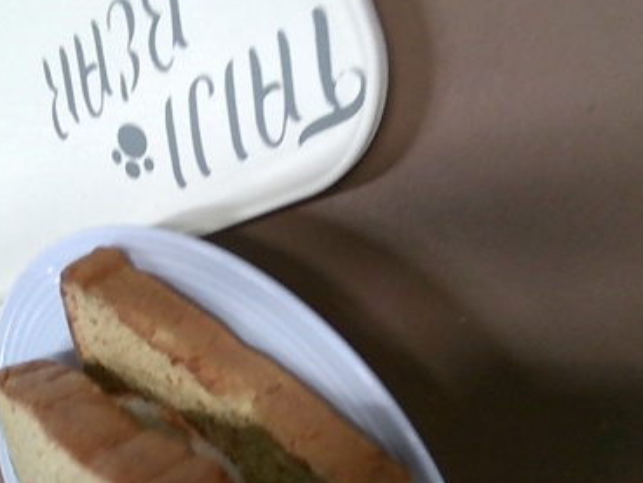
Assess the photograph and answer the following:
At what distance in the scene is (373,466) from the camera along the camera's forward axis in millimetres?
164

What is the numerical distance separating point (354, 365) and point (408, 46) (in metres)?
0.08

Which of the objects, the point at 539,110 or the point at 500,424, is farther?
the point at 500,424

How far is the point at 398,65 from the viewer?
18.3 cm

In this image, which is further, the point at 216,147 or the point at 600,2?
the point at 216,147

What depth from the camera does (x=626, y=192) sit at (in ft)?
0.53

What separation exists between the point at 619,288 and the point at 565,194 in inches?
1.02

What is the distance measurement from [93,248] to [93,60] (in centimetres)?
7.3

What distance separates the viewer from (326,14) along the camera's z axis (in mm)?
187

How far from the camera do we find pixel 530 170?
0.17m

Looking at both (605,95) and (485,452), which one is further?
(485,452)

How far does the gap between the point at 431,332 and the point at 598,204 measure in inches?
2.27

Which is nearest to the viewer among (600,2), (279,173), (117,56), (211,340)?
(600,2)

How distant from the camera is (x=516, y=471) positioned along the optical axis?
191 mm

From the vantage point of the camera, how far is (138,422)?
6.99 inches

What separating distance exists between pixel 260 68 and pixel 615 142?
0.327 ft

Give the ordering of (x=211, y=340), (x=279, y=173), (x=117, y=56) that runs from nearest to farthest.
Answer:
(x=211, y=340) < (x=279, y=173) < (x=117, y=56)

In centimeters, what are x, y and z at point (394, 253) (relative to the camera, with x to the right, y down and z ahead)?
(2.1, 0.4, 19.6)

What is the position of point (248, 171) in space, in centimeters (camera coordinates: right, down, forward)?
(-2.3, -2.2, 21.5)

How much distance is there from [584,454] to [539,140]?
0.08m

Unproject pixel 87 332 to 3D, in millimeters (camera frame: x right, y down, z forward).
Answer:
(-73, 28, 204)

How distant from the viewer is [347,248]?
0.20m

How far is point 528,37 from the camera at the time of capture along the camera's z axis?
0.16 m
